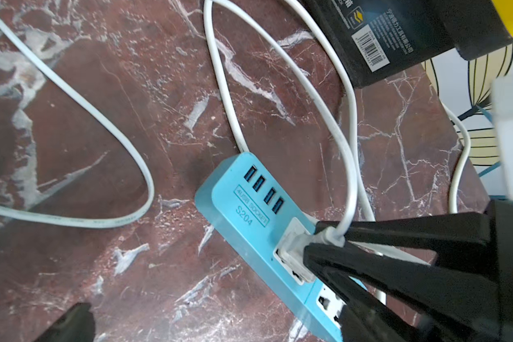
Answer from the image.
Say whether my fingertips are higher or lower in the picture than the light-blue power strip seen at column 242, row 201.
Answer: lower
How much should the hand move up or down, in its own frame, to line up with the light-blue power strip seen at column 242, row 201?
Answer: 2.5 centimeters down
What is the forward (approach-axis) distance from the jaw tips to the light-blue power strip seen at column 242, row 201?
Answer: around 9.6 centimeters
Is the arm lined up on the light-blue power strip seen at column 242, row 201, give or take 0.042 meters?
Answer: yes
